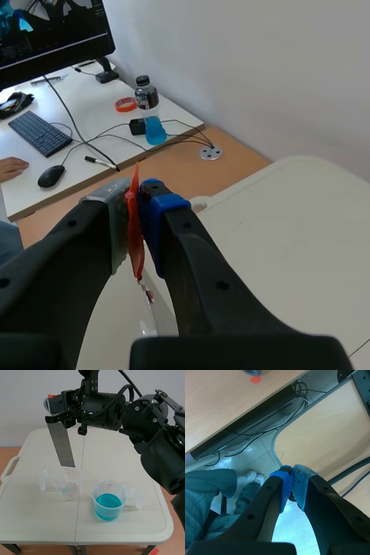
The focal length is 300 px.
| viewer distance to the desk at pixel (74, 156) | 103.6cm |
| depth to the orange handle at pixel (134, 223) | 12.0cm |
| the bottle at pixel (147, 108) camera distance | 93.7cm |
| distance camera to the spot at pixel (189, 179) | 88.3cm |
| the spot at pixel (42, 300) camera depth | 6.7cm |
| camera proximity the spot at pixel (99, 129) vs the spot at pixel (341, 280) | the spot at pixel (341, 280) |
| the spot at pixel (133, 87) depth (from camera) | 156.4cm |
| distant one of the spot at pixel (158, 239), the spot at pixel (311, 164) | the spot at pixel (311, 164) |
